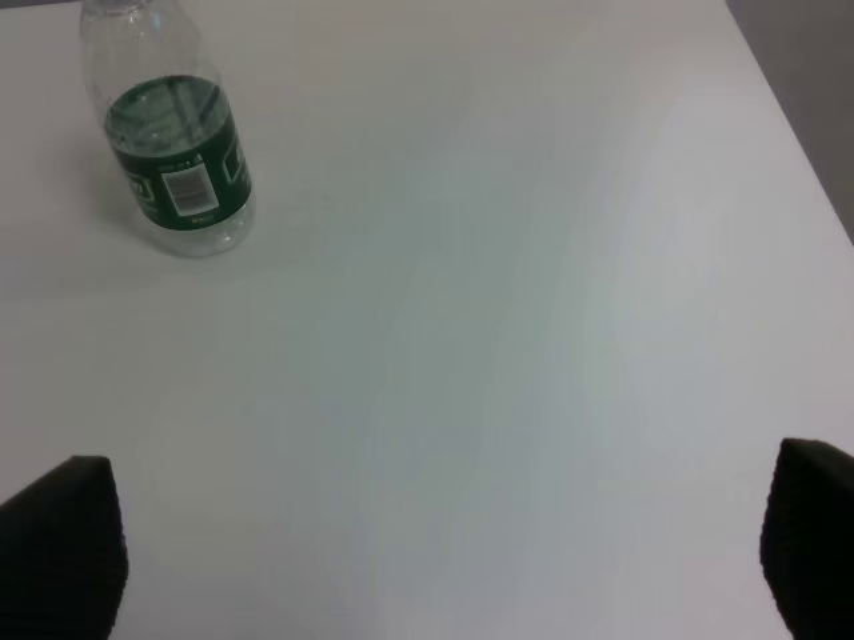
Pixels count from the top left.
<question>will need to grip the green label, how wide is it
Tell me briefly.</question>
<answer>About 5.5 centimetres across.</answer>
